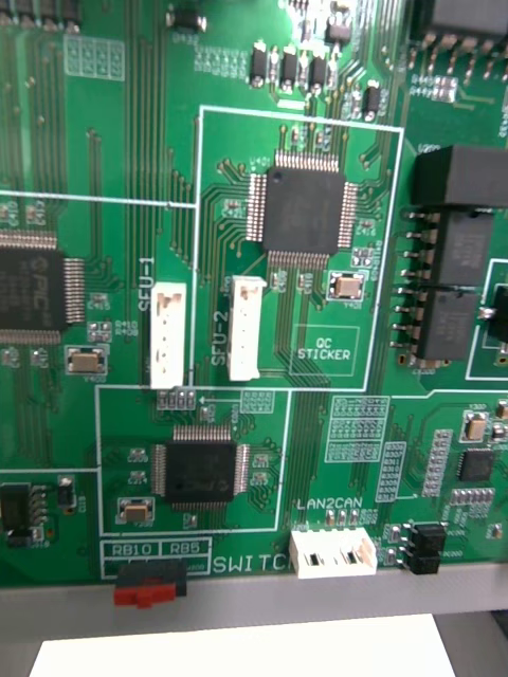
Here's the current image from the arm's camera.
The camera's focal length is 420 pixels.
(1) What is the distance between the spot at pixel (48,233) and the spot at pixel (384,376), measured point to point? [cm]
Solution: Somewhere around 4.8 cm.
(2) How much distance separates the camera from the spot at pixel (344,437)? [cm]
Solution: It's 6.2 cm away.
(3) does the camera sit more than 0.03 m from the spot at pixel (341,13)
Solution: Yes
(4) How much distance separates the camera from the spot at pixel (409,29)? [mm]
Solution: Depth: 49 mm.
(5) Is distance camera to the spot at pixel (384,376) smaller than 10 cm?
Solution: Yes
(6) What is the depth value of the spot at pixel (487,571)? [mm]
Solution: Estimated at 73 mm.
